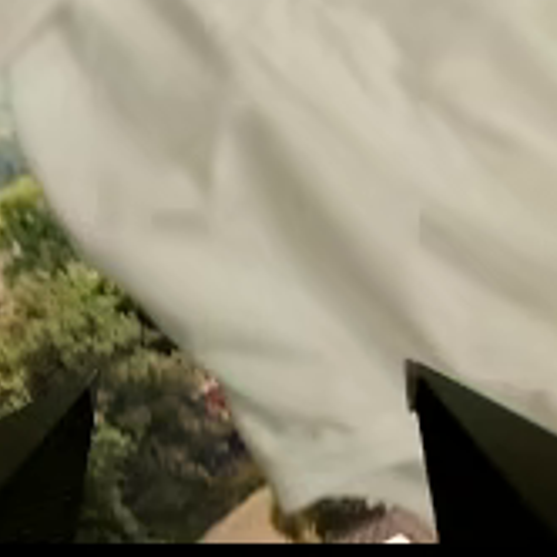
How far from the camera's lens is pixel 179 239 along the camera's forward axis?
0.310 m

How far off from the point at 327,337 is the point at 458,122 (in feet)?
0.367

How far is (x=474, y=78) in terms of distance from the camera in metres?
0.355

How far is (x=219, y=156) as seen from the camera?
317 millimetres

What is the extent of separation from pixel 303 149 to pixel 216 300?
7.1cm

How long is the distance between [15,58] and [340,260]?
0.148 metres

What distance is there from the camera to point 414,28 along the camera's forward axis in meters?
0.346

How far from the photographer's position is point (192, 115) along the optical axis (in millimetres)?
316

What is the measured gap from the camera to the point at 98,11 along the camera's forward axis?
0.305 metres

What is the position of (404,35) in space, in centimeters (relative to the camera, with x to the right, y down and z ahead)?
(5.3, -10.3, 34.5)

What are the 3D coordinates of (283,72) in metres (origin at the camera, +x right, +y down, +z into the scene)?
(0.002, -0.083, 0.325)

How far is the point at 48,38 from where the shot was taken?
30.0cm

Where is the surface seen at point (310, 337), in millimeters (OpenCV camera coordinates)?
(13, 23, 322)

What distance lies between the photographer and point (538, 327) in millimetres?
354

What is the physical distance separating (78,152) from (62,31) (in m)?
0.046

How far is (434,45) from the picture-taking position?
1.145 ft

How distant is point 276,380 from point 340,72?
0.425 feet

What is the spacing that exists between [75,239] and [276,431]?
0.105 m
